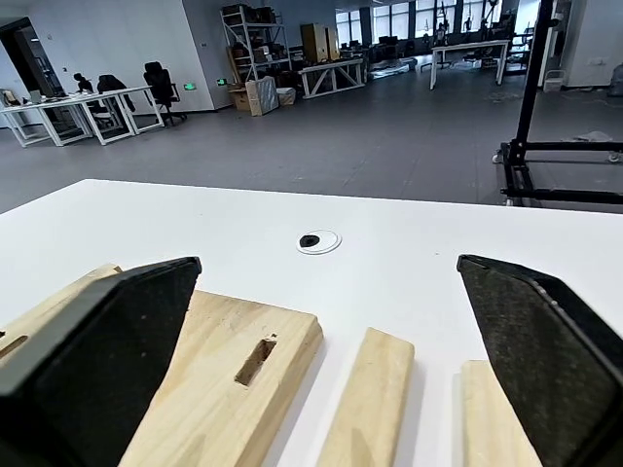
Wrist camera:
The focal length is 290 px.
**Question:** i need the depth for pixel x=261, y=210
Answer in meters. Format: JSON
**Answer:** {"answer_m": 0.479}

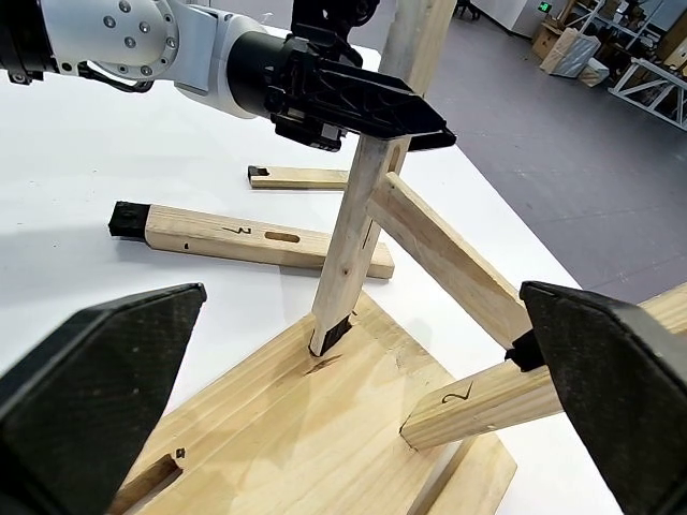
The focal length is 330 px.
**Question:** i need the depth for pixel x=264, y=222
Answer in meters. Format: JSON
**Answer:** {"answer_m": 0.343}

